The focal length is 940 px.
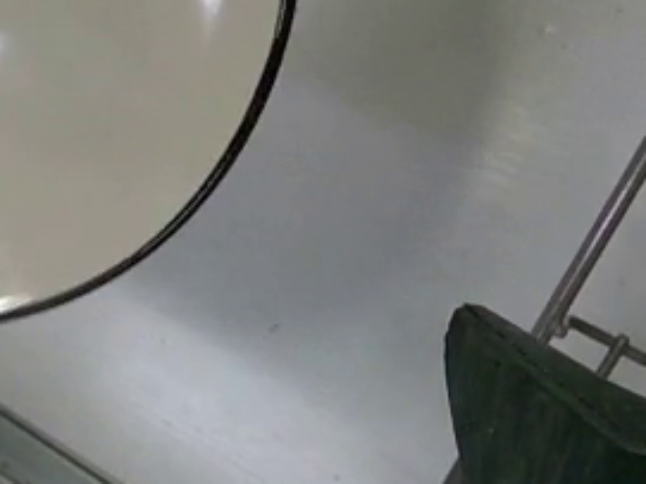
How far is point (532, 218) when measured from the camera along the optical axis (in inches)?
16.10

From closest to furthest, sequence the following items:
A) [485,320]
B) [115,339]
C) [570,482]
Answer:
1. [570,482]
2. [485,320]
3. [115,339]

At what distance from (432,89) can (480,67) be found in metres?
0.022

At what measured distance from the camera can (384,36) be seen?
422mm

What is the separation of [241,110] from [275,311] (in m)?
0.234

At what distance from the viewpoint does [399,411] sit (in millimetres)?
427

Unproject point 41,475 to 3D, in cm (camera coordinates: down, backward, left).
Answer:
(12.2, -48.1, 14.7)

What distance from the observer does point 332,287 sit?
433 millimetres

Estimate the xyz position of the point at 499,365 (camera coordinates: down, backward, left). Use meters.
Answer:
(0.016, -0.125, -0.022)

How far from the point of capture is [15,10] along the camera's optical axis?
223 mm

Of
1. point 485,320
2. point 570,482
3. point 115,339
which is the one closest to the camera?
point 570,482

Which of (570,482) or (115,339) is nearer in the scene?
(570,482)

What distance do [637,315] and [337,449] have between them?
14.2 cm

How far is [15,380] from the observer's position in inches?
18.93

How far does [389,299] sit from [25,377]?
0.197 m

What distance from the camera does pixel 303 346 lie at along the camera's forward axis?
0.438 metres

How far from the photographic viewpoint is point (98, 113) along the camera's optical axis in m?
0.226

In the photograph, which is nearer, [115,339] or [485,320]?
[485,320]

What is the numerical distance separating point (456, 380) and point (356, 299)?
0.933 ft

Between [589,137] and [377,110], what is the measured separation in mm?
90

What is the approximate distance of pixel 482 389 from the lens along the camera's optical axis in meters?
0.133

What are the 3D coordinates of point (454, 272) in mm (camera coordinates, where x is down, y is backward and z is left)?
(13, -418, -56)

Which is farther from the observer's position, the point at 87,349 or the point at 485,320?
the point at 87,349
